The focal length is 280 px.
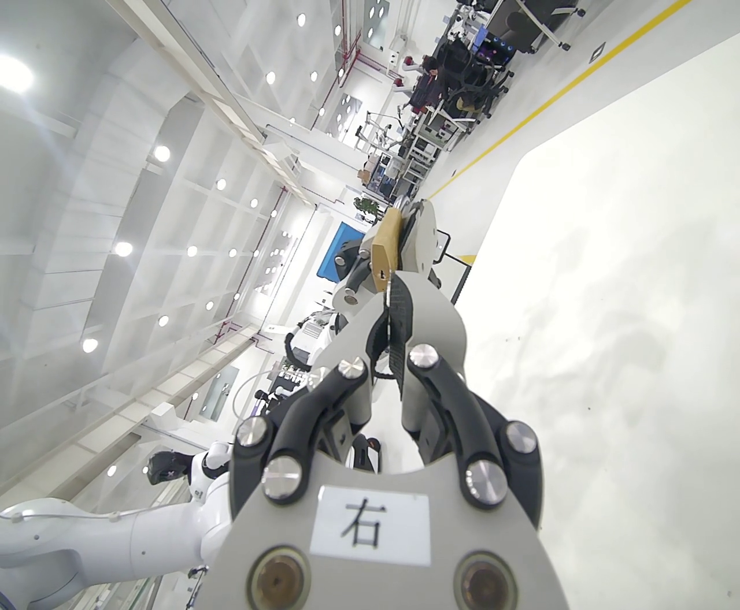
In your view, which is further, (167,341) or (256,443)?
(167,341)

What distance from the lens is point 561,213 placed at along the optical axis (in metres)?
0.361

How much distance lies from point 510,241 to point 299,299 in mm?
5965

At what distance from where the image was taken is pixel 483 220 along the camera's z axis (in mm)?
2361

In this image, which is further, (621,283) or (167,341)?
(167,341)

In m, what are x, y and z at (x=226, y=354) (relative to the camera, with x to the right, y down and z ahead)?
(-2.914, 1.340, 5.523)

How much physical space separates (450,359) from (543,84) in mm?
3266

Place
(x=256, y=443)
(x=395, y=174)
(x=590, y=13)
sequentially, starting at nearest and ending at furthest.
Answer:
(x=256, y=443) < (x=590, y=13) < (x=395, y=174)

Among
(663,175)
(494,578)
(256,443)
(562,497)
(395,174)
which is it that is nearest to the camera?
(494,578)

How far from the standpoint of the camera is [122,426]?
3.543 meters

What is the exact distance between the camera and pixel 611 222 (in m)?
0.274

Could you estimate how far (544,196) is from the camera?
1.358ft

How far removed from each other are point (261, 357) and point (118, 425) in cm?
264.2

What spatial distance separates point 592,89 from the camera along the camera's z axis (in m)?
1.578

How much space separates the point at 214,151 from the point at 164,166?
0.898 metres

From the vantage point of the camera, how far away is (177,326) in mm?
4653

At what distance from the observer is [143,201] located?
317.2 cm

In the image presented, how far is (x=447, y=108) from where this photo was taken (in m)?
3.874

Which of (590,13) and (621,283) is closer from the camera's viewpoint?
(621,283)

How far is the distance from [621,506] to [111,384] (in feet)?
17.393

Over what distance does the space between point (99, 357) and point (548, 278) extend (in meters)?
4.859

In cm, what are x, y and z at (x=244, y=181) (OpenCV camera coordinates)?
(-226.5, -196.5, 492.2)

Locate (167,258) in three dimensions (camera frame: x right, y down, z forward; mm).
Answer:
(-2921, -445, 3864)
